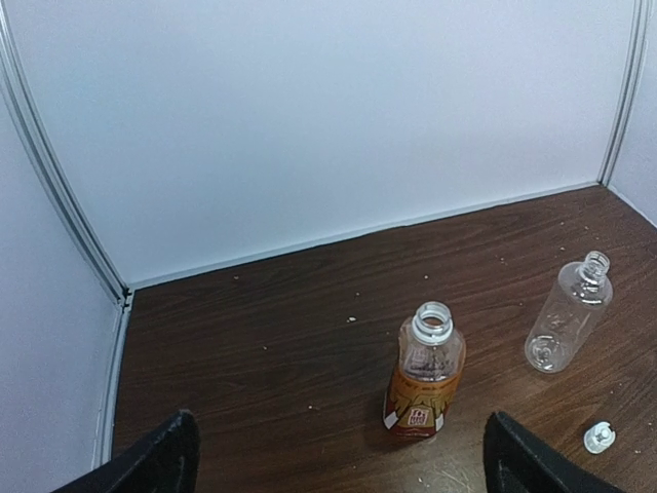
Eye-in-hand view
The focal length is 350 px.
How far from the tips of my gripper is the amber bottle near column 424, row 370 (centimetres)?
About 17.7 cm.
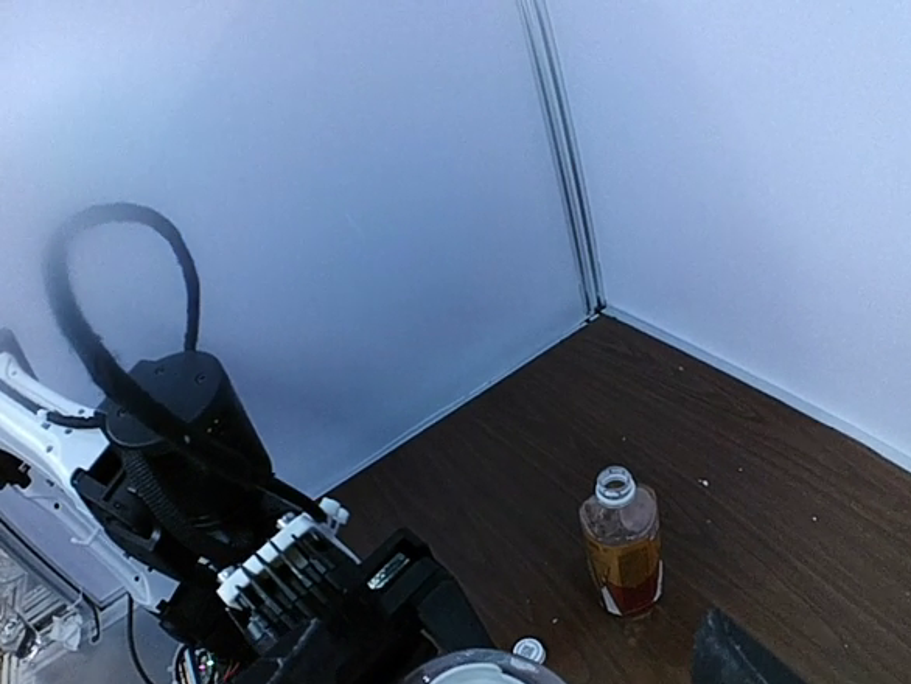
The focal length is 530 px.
How far from the tips of my gripper is the amber bottle near column 624, row 547 (centimetres)?
About 33.7 cm.
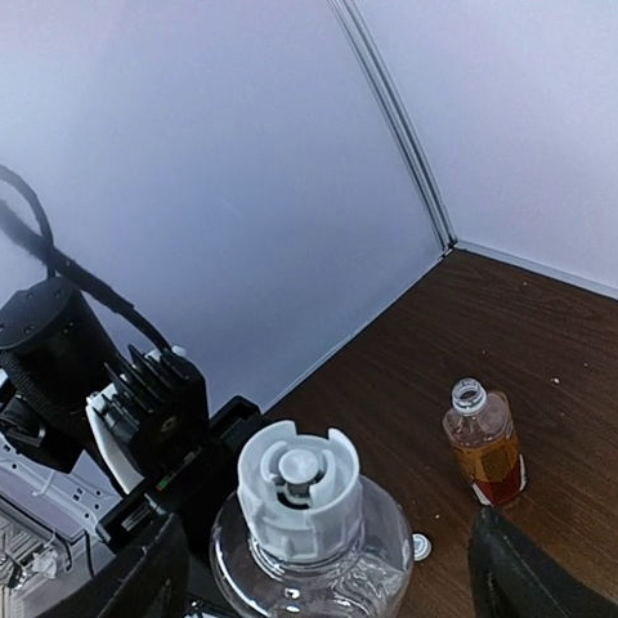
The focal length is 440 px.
How far from the tips of my gripper is the amber bottle near column 486, row 451 (centimetres)?
About 32.5 cm.
